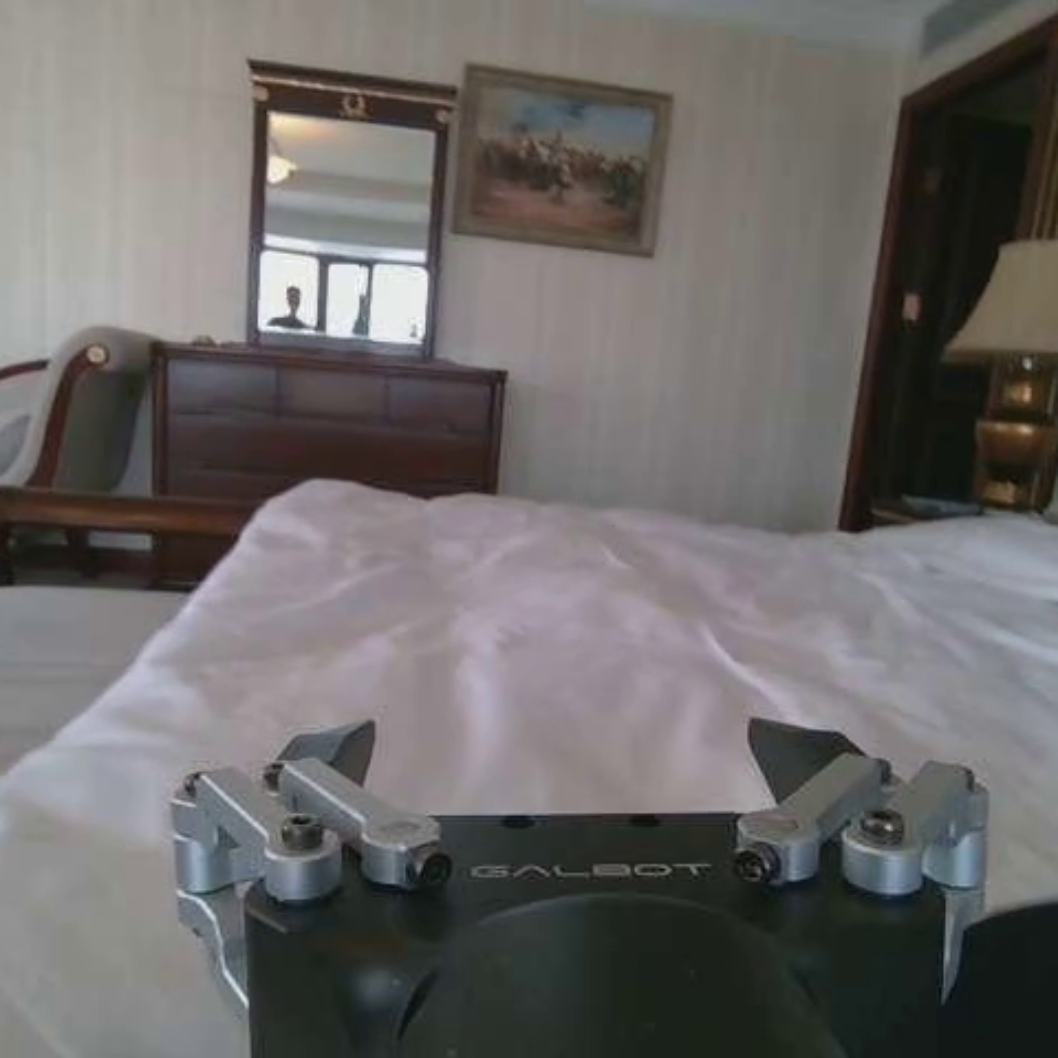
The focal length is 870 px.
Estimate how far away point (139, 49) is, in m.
3.00
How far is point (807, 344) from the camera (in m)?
3.56
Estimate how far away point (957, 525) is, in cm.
153.2
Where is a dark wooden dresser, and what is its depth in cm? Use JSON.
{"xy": [256, 419], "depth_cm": 283.9}
